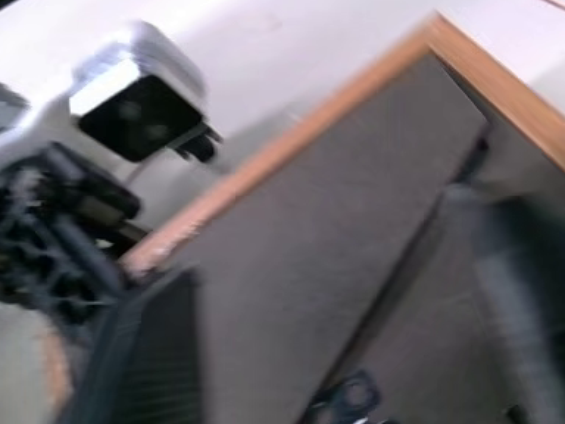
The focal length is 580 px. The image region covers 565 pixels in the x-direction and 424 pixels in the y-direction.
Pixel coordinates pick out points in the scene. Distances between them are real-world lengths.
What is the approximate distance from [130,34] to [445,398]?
0.545ft

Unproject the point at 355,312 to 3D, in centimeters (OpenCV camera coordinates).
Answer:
(2.0, 2.8, 16.1)

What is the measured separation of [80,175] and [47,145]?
18mm

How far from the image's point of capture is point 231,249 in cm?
19.5

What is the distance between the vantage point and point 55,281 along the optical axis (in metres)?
0.187

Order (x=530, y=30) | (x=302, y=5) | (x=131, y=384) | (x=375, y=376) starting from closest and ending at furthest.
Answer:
(x=131, y=384) → (x=375, y=376) → (x=530, y=30) → (x=302, y=5)

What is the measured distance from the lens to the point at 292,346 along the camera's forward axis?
0.167m

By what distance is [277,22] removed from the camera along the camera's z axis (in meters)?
0.399

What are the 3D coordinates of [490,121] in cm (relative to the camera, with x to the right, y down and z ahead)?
(6.4, -2.8, 17.9)

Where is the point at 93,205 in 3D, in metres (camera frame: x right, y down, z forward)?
(-0.073, -0.003, 0.224)

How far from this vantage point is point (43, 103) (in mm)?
219

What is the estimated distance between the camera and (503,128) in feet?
0.579

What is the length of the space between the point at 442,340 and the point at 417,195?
0.046m

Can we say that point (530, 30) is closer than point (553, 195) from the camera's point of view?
No

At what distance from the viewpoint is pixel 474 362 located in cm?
14.7

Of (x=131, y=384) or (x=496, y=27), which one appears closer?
(x=131, y=384)

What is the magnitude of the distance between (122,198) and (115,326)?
0.515 feet

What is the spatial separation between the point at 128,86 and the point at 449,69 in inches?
4.52

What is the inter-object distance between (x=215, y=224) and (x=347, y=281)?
0.192 feet

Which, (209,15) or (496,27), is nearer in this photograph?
(496,27)

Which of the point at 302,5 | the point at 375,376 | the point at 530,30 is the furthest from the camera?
the point at 302,5

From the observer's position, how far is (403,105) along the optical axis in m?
0.197

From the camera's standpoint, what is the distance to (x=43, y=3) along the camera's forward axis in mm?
522
